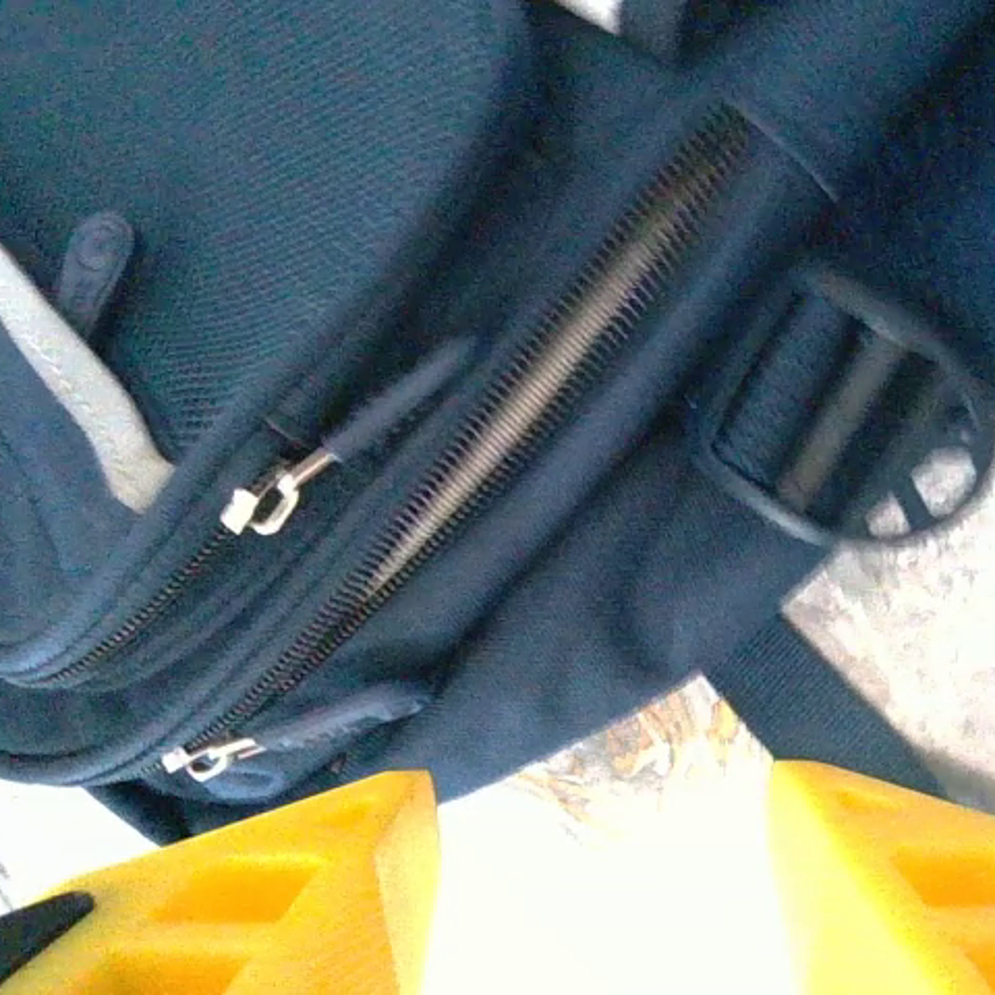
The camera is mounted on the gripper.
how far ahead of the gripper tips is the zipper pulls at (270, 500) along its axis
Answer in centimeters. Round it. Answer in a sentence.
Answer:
In the pointing direction, the distance still to close between the jaws and the zipper pulls at (270, 500) is 5 centimeters.
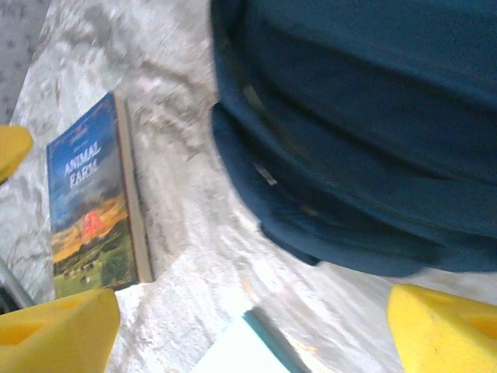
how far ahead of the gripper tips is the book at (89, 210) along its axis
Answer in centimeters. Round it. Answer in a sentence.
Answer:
In the pointing direction, the distance still to close between the jaws and the book at (89, 210) is 22 centimeters.
